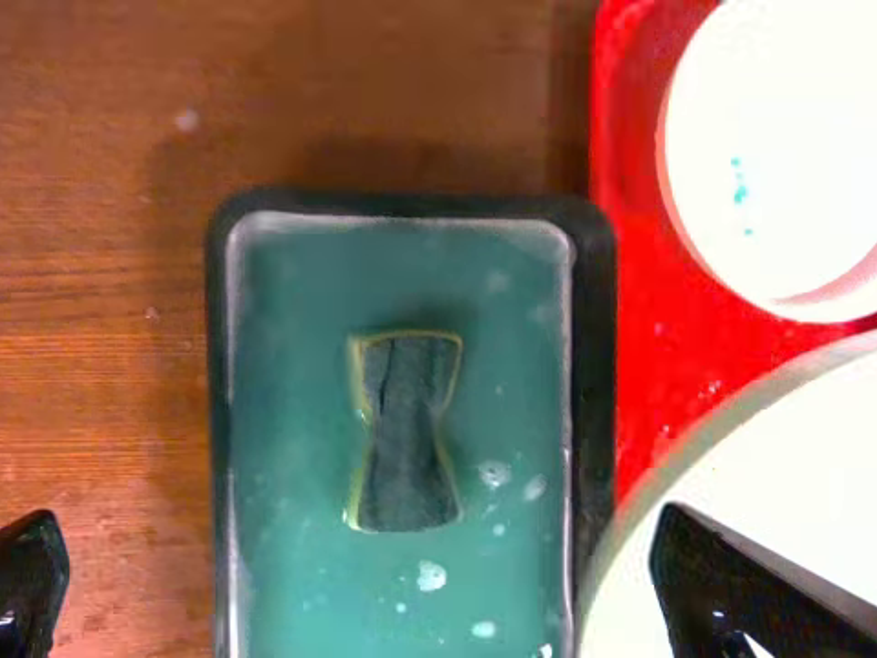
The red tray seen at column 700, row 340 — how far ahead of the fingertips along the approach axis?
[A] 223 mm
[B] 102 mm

A

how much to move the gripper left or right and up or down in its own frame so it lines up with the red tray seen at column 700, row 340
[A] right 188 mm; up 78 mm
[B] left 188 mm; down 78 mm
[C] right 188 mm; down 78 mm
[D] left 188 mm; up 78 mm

C

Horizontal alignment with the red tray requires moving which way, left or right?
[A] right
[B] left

A

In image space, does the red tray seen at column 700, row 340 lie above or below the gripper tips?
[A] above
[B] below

A

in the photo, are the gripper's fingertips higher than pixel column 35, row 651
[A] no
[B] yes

B

